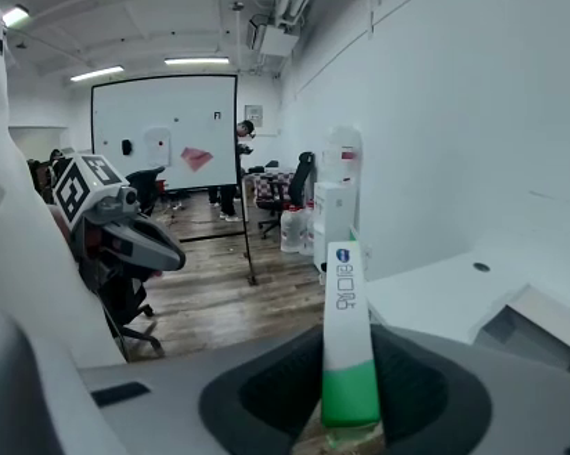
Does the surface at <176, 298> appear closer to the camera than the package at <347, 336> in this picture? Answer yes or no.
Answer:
no
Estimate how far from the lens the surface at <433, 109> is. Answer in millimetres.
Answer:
748 millimetres from the camera.
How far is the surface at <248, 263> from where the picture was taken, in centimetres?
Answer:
Depth: 215.6 centimetres.
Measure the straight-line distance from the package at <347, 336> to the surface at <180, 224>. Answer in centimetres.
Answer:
About 360.2 centimetres.
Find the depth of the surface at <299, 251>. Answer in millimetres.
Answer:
The depth is 2297 millimetres.
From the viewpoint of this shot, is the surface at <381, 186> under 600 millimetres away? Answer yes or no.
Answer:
no
